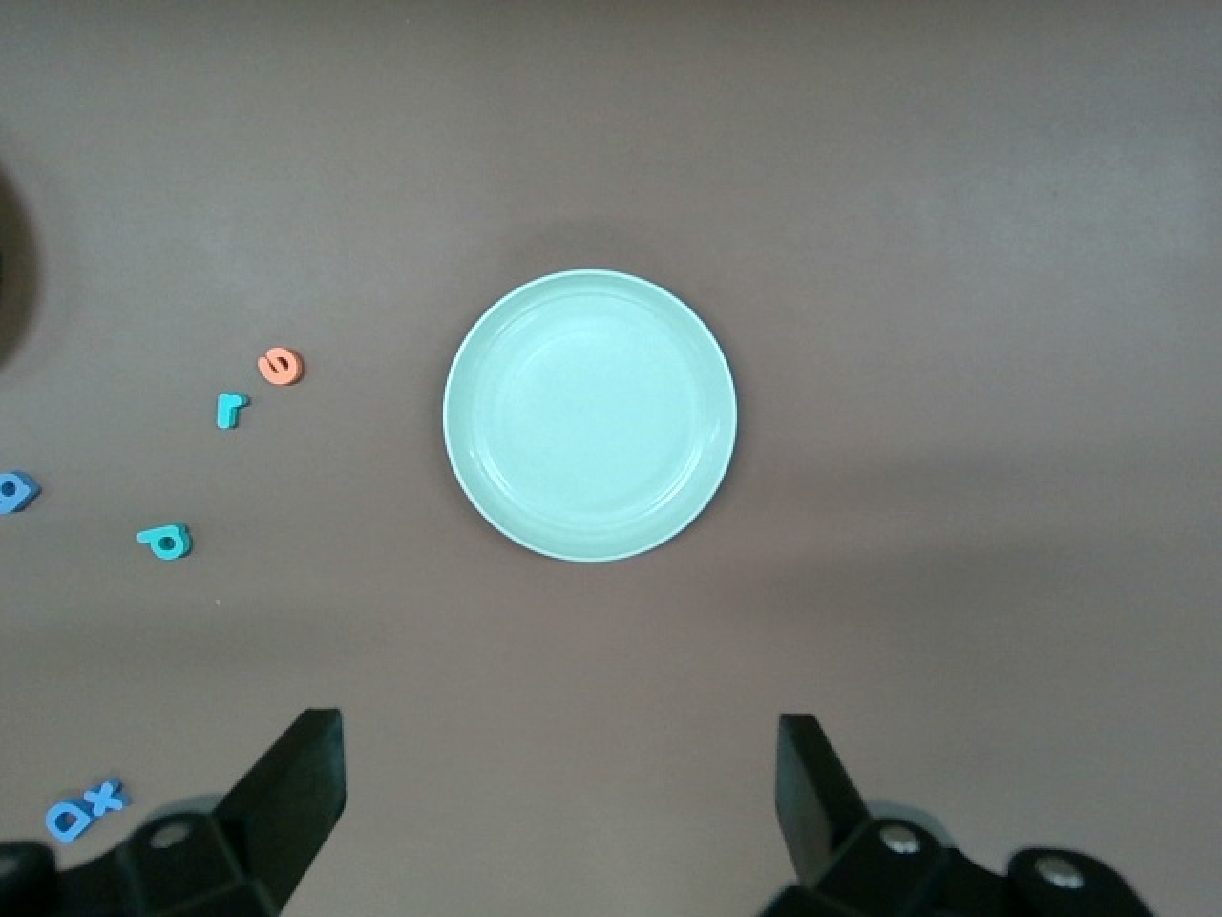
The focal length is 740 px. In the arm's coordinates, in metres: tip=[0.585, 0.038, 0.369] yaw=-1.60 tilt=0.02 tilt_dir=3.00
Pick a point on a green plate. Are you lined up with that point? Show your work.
Green plate: at (589, 413)
Going straight down, the gripper lands at: (597, 474)
Error right in the image ≈ -0.004 m
Error up in the image ≈ 0.044 m
Image right, in the arm's axes = (cos(yaw), sin(yaw)) = (cos(-1.60), sin(-1.60)) = (-0.029, -1.000)
Image up, in the arm's axes = (-sin(yaw), cos(yaw)) = (1.000, -0.029)
Move = error right × image right + error up × image up = -0.004 × (-0.029, -1.000) + 0.044 × (1.000, -0.029) = (0.044, 0.003) m
Target = tip + move = (0.585, 0.038) + (0.044, 0.003) = (0.629, 0.041) m
Length of the move = √(0.044² + 0.003²) = 0.044 m
Lined up (within 0.02 m)? 0.044 ≥ 0.02, so no
